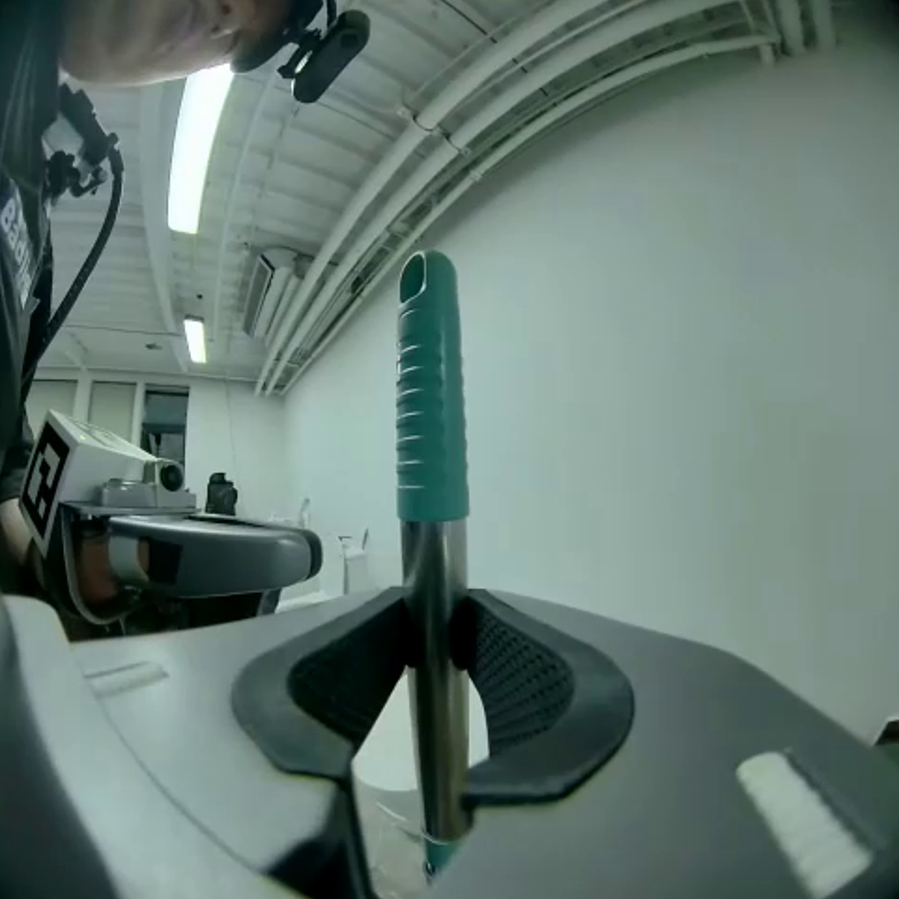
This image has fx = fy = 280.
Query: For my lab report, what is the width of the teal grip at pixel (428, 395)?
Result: 2.3 centimetres
